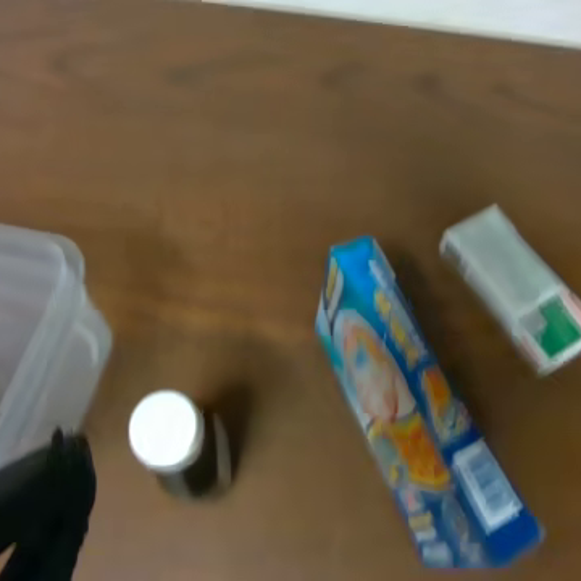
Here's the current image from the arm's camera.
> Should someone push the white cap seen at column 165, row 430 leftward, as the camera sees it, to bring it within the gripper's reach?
No.
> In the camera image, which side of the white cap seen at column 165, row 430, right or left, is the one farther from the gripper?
Left.
